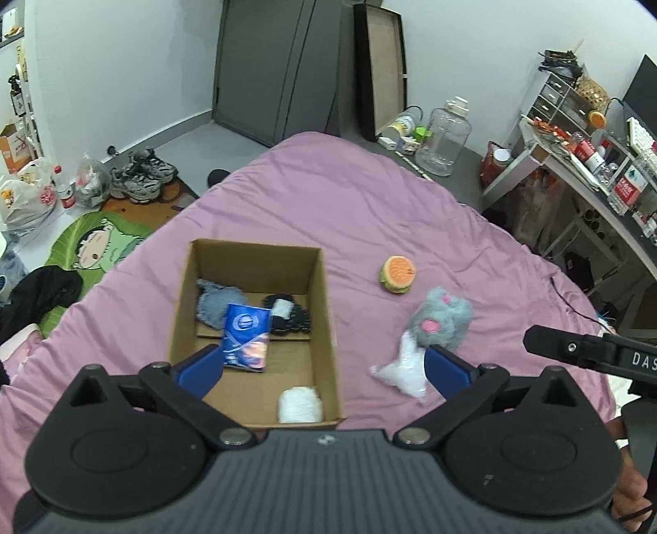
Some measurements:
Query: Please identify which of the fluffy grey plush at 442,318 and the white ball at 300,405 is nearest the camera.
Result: The white ball is the nearer one.
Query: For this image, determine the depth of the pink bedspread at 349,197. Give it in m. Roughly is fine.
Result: Its depth is about 0.56 m.
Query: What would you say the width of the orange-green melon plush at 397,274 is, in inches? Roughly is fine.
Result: Around 2 in, I'd say.
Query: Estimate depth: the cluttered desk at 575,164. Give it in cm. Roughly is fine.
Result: Roughly 50 cm.
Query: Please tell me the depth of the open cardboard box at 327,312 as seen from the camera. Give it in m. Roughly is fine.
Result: It's roughly 0.30 m from the lens.
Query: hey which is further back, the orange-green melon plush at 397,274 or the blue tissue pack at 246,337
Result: Looks like the orange-green melon plush.
